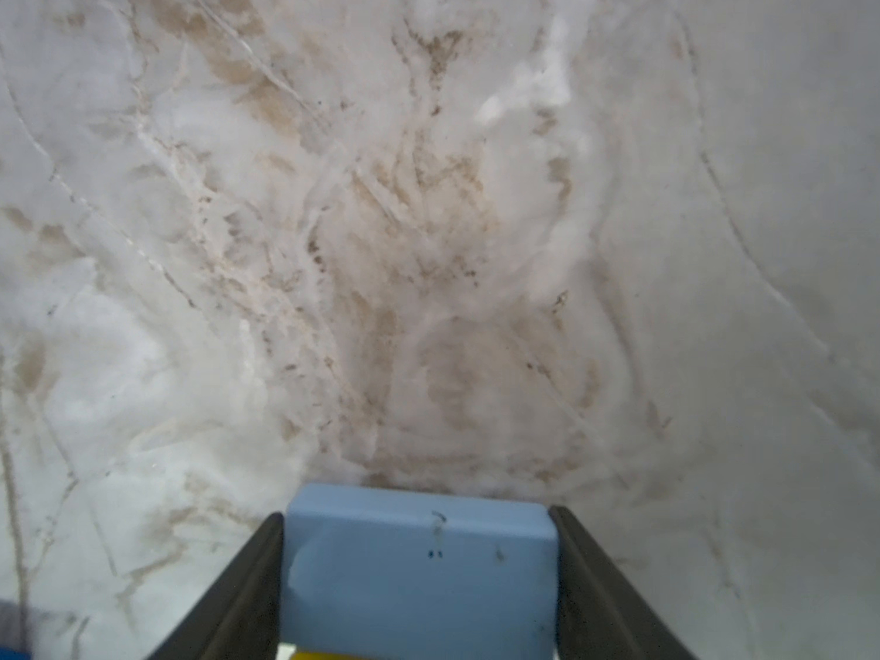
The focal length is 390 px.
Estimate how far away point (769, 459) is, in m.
0.096
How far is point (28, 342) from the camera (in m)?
0.111
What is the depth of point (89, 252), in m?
0.112
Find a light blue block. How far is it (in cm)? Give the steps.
Location: (412, 575)
Edge pixels: (282, 566), (557, 588)
Size in pixels = √((557 − 282)² + (588 − 566)²) = 276 px
Real size ≈ 6.0 cm
Depth = focal length × real size / size in pixels = 390 × 6.0 / 276 = 8.5 cm
